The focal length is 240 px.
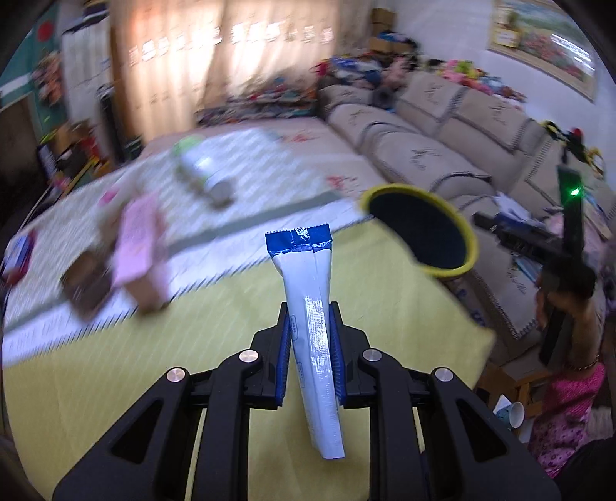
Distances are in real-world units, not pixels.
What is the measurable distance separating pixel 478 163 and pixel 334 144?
3.609ft

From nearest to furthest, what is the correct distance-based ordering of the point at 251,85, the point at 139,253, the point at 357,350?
the point at 357,350
the point at 139,253
the point at 251,85

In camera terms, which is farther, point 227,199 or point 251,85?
point 251,85

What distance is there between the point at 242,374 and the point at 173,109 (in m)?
2.914

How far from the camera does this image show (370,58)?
1.902m

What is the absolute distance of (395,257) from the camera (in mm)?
255

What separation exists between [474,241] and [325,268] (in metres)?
0.375

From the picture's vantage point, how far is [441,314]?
8.21 inches

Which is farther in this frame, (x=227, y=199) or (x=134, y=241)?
(x=227, y=199)

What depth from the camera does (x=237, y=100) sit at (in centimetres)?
212.7

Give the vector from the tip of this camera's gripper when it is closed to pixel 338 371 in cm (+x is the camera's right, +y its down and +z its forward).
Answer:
(1.1, 0.4, -5.9)

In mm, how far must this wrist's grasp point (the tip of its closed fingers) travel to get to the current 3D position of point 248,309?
86

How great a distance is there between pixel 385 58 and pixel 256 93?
1466 mm

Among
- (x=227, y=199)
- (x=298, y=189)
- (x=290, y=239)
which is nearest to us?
(x=290, y=239)

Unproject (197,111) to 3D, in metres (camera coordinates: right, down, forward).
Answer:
(-1.185, -1.558, 2.047)

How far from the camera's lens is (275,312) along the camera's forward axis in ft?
0.657

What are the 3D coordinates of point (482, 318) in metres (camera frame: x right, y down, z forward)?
(0.794, 0.287, 0.816)

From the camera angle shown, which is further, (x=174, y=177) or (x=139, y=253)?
(x=174, y=177)

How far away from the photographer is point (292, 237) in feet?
0.446

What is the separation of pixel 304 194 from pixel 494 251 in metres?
0.848

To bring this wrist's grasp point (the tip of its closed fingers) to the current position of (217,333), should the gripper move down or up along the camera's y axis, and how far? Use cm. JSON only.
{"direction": "down", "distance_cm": 3.2}

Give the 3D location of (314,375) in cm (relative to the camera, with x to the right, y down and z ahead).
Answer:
(0.4, 5.2, 9.2)

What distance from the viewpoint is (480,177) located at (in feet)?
3.369

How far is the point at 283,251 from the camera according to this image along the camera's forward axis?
0.131m

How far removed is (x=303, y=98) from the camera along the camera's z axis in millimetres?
2179

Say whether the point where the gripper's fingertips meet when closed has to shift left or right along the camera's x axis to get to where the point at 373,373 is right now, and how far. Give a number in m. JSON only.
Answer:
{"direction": "right", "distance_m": 0.021}

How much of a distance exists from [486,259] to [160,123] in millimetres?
3076
